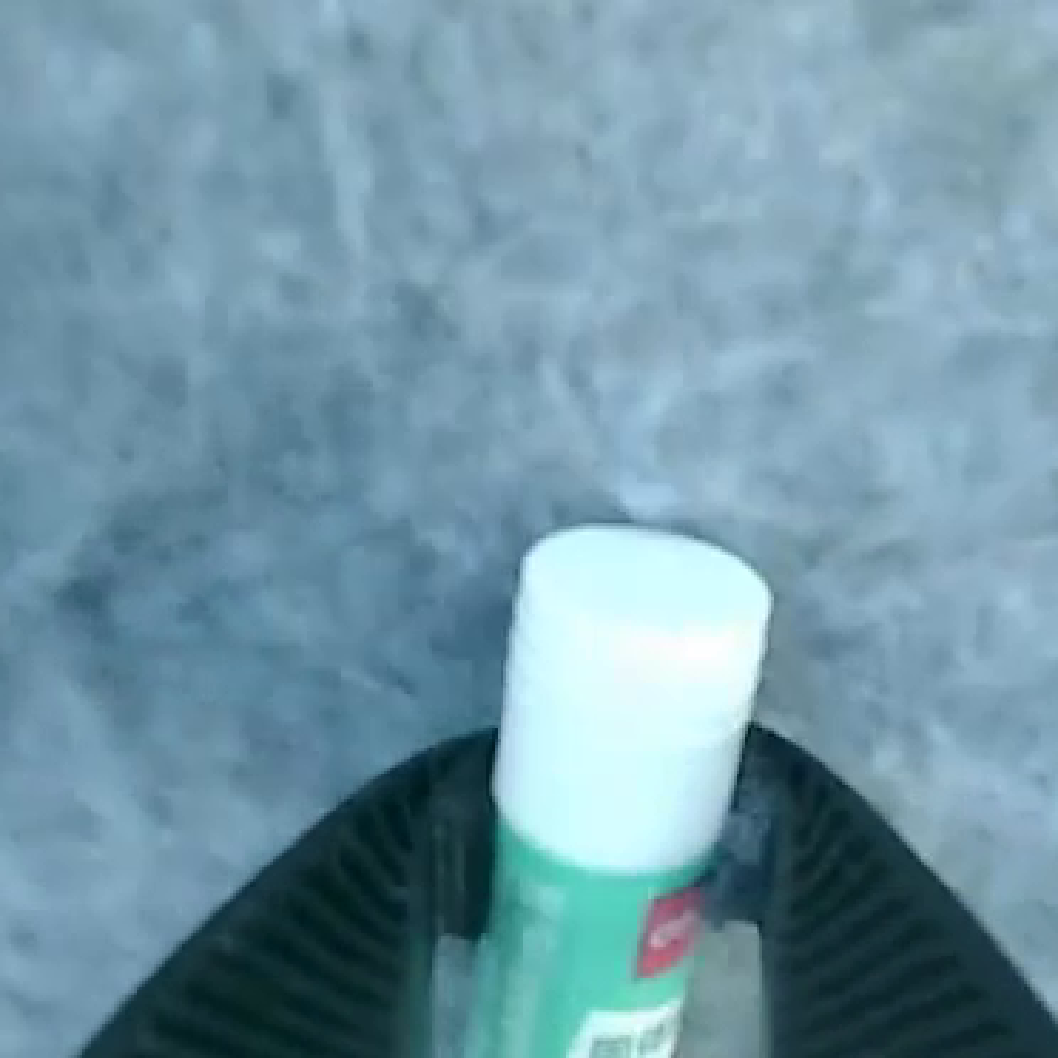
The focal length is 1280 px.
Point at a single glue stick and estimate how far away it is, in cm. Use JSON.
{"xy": [629, 652], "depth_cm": 9.5}
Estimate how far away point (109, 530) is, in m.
0.10
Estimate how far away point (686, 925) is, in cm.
11.1
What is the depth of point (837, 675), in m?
0.12
